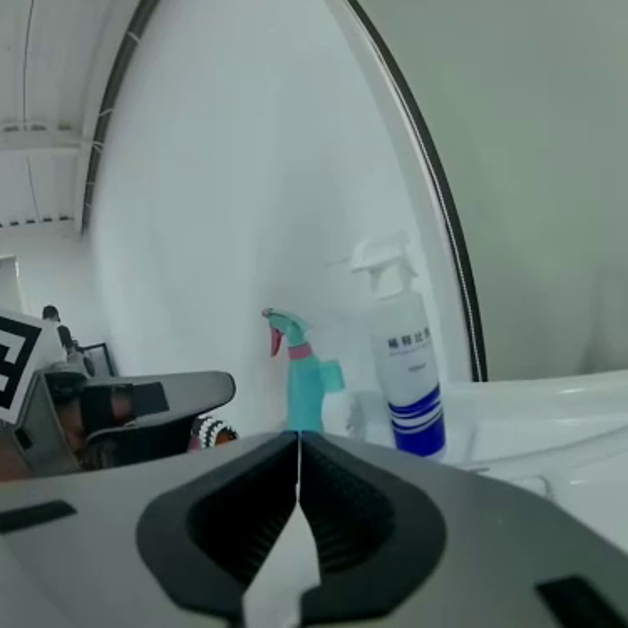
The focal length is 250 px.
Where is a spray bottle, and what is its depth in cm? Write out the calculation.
Position in the image: (406, 369)
Endpoints: (374, 354), (431, 340)
Span in pixels = sqrt((431 - 374)^2 + (354 - 340)^2) = 59 px
Physical span ≈ 5.6 cm
Depth = focal length * physical span / span in pixels = 250 * 5.6 / 59 = 23.7 cm
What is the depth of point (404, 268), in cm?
24.2
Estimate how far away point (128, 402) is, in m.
0.14
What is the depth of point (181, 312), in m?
0.81
